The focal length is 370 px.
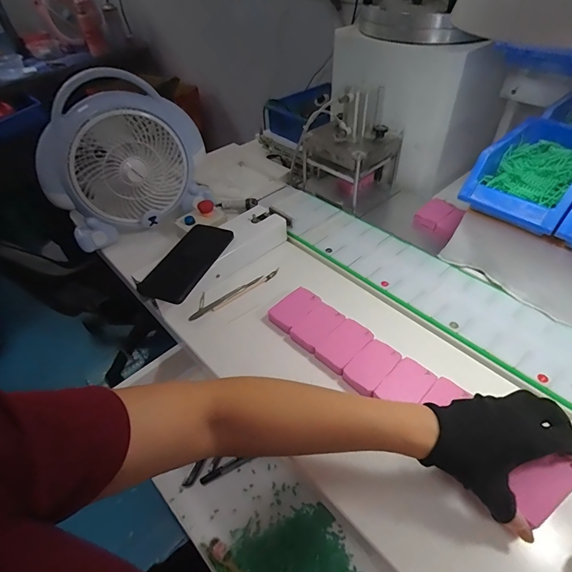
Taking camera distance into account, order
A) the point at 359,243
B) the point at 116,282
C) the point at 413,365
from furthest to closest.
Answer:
the point at 116,282
the point at 359,243
the point at 413,365

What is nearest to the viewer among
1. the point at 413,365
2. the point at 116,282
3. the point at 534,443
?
the point at 534,443

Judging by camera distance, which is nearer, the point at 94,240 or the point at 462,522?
the point at 462,522

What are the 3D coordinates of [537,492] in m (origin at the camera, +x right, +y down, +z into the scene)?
(0.227, 0.186, 0.338)

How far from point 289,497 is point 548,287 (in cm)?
44.2

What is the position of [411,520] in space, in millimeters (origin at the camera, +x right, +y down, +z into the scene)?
(124, 233, 373)

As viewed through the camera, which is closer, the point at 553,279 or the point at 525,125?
the point at 553,279

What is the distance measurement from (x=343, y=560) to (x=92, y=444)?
13.46 inches

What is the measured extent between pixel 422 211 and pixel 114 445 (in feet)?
2.004

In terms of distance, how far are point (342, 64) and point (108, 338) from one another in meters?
1.270

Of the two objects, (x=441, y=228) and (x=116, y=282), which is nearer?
(x=441, y=228)

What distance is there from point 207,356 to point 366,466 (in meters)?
0.274

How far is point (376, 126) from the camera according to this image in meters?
0.686

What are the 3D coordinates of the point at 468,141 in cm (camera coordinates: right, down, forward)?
(35.8, -28.3, 73.5)

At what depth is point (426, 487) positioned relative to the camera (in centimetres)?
38.4

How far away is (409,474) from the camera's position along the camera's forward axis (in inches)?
15.41

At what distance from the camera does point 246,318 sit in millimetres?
555

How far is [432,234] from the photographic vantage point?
68.8 centimetres

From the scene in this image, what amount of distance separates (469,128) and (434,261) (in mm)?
309

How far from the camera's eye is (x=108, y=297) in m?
1.006

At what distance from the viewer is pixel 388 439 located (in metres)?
0.332

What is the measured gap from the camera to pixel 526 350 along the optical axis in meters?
0.477

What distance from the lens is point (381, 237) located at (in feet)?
2.135
